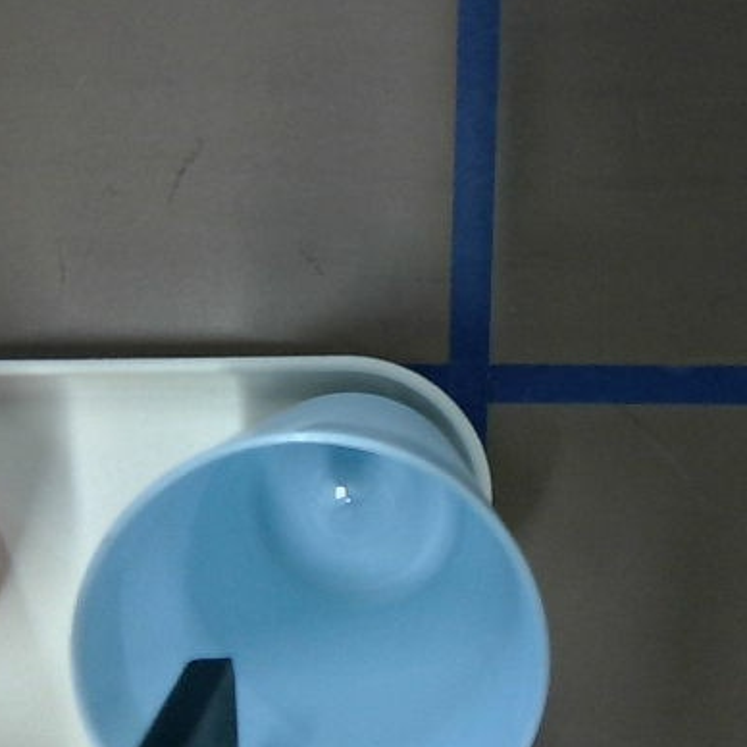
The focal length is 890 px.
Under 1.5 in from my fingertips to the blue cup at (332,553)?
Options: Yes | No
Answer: No
